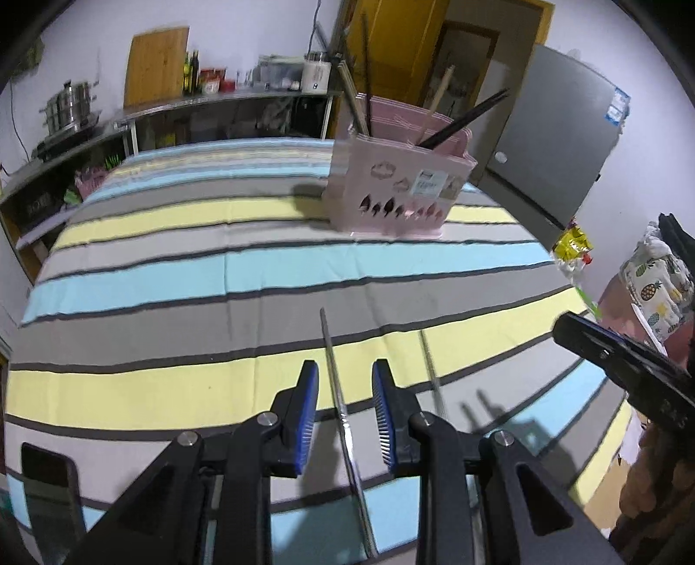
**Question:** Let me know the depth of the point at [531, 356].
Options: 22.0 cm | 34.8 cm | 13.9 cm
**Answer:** 22.0 cm

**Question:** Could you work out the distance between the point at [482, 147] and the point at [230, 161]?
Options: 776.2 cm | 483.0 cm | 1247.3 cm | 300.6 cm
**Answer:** 300.6 cm

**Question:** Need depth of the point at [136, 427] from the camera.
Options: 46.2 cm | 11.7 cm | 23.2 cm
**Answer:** 11.7 cm

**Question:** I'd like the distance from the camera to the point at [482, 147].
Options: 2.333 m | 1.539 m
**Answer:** 2.333 m

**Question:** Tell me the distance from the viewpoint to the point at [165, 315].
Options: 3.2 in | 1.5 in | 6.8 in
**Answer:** 6.8 in

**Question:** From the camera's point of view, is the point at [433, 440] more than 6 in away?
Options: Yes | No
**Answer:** No

